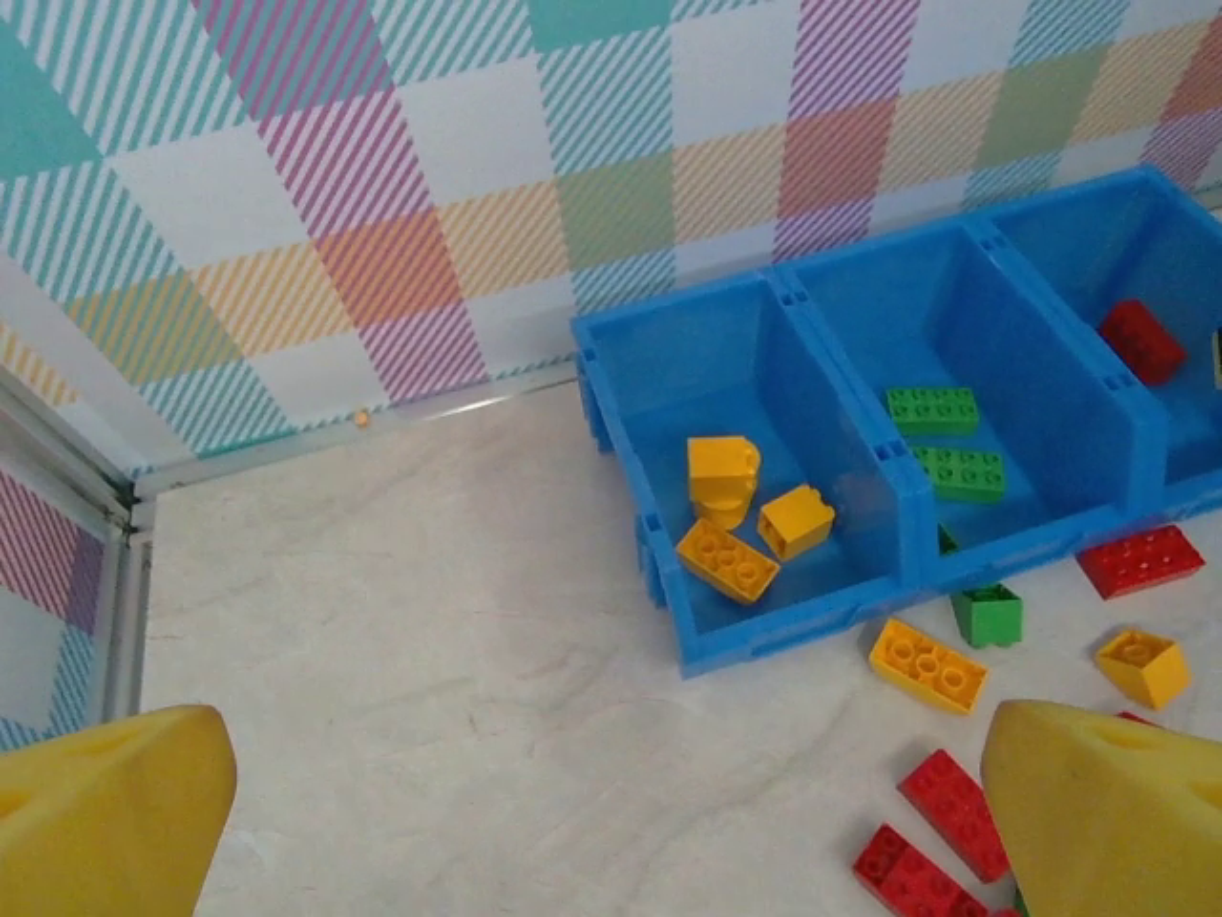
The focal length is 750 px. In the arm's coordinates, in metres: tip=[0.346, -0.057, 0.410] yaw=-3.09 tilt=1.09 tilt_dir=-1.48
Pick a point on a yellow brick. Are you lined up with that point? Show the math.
Yellow brick: at (795, 524)
Going straight down, the gripper lands: below the image
Offset right in the image ≈ 0.104 m
Offset up in the image ≈ 0.238 m
Image right, in the arm's axes = (cos(yaw), sin(yaw)) = (cos(-3.09), sin(-3.09)) = (-0.999, -0.052)
Image up, in the arm's axes = (-sin(yaw), cos(yaw)) = (0.052, -0.999)
Move = offset right × image right + offset up × image up = 0.104 × (-0.999, -0.052) + 0.238 × (0.052, -0.999) = (-0.092, -0.243) m
Target = tip + move = (0.346, -0.057) + (-0.092, -0.243) = (0.254, -0.300) m
Distance to move = √((-0.092)² + (-0.243)²) = 0.260 m
Lined up (within 0.02 m)? 0.260 ≥ 0.02, so no
